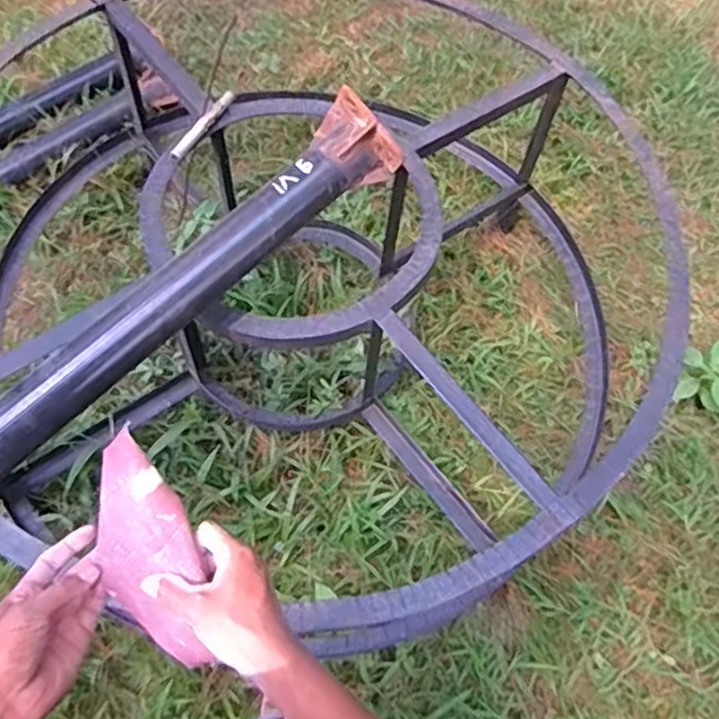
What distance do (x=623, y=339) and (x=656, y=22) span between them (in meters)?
1.315

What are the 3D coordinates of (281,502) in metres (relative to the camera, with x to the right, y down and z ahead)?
(-0.168, 0.306, 1.451)

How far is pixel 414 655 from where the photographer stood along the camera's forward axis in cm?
133.4

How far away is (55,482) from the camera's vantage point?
4.550ft

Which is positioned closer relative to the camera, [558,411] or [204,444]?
[204,444]

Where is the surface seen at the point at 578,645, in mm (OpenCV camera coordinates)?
(448, 586, 1385)

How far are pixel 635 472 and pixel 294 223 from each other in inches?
40.80

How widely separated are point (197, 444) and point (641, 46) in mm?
1979

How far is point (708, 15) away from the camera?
241.2 cm

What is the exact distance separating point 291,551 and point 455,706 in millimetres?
434

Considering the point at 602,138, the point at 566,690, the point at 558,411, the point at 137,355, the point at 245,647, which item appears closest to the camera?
the point at 245,647

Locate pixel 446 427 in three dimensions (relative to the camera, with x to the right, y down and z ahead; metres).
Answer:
(0.205, 0.158, 1.586)

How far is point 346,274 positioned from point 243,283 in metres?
0.265

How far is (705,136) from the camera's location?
2.114 meters

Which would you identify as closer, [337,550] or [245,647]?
[245,647]

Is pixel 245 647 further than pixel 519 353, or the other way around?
pixel 519 353

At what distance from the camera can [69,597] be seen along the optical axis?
1.823 ft

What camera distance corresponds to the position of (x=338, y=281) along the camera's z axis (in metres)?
1.742

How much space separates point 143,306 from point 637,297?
1.381m

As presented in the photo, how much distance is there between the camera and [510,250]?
185.2 cm

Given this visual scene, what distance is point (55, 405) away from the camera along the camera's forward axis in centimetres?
93.7

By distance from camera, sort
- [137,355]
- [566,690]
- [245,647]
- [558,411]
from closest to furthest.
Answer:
[245,647] → [137,355] → [566,690] → [558,411]

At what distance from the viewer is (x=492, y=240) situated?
6.087ft
